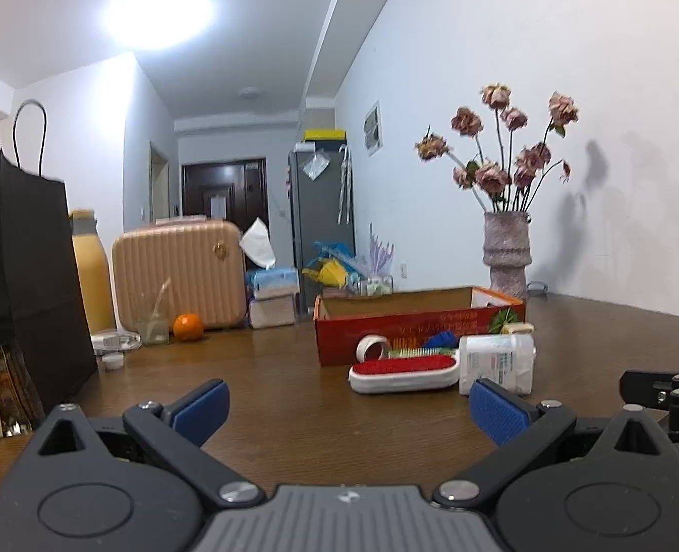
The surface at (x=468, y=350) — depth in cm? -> Approx. 37.7 centimeters.
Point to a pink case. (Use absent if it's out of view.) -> (x=180, y=270)
